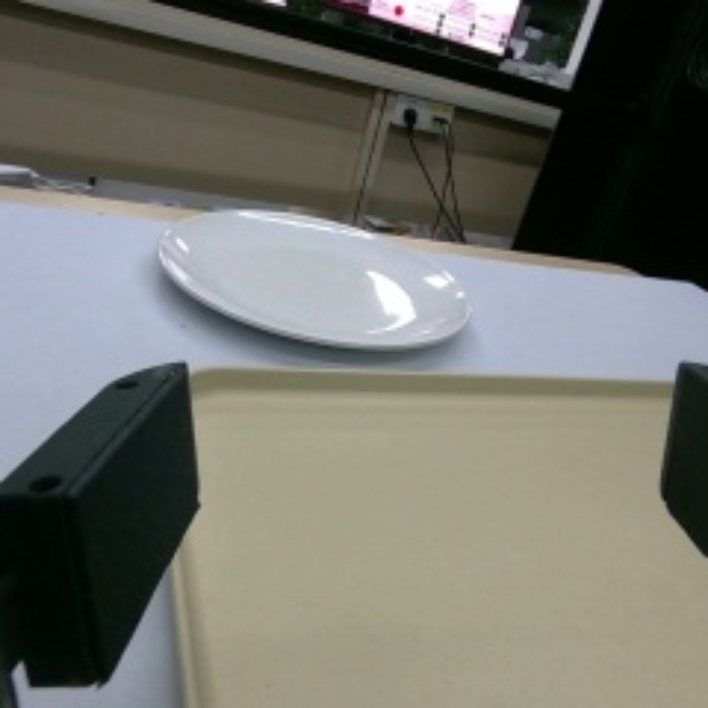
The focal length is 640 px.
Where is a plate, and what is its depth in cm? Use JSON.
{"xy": [314, 278], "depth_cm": 44.1}
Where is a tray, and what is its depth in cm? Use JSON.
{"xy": [438, 556], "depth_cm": 24.0}
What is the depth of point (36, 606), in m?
0.065
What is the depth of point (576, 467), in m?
0.323
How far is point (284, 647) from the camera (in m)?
0.189
